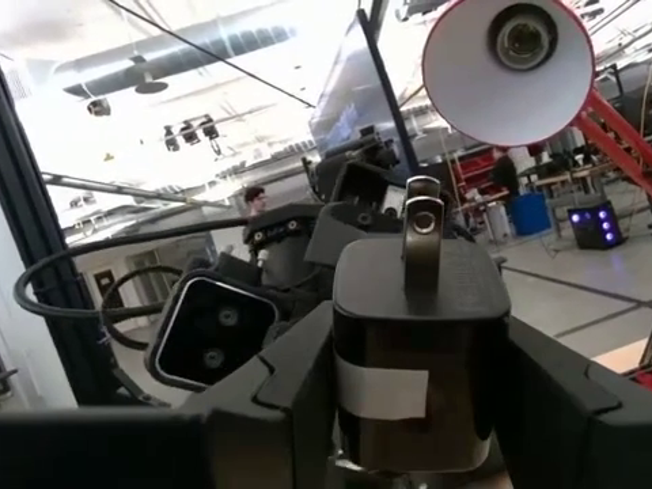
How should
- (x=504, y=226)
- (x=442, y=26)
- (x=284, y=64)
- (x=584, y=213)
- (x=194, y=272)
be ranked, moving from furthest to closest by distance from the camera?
(x=504, y=226), (x=584, y=213), (x=284, y=64), (x=442, y=26), (x=194, y=272)

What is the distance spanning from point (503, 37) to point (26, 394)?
4.35 m

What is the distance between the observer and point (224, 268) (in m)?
0.20

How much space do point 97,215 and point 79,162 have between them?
0.59 meters

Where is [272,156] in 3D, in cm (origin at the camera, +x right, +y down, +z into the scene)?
(-55.7, -93.0, 479.0)

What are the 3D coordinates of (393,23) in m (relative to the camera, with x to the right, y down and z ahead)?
(0.598, -1.948, 3.864)

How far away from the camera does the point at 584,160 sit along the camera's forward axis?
5127mm

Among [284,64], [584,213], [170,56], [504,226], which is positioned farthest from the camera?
[504,226]

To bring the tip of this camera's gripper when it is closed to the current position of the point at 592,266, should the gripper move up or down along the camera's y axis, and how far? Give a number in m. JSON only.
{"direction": "down", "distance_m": 0.196}

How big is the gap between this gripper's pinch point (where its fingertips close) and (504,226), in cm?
579.5

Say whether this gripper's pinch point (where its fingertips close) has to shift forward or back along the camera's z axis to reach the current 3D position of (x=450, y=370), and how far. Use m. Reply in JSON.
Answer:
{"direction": "back", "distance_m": 0.029}

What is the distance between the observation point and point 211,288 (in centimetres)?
19.0

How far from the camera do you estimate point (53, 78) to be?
3531mm

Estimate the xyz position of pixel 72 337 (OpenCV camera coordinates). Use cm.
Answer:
(-26.8, 9.9, 49.7)

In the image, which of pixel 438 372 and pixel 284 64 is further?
pixel 284 64

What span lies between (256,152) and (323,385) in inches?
189.19

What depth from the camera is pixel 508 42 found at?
1.081 feet

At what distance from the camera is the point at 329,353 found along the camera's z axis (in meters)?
0.08

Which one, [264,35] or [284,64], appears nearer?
[264,35]

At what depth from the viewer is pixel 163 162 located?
15.515ft

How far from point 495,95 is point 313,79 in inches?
174.10

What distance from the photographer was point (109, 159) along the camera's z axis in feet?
14.44

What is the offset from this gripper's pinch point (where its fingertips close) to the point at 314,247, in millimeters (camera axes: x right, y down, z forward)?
(-25, -18, 69)

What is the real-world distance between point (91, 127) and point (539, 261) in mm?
4696

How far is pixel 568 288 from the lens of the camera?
3694 mm

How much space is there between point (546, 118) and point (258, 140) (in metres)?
4.56

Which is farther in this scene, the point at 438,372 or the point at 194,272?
the point at 194,272
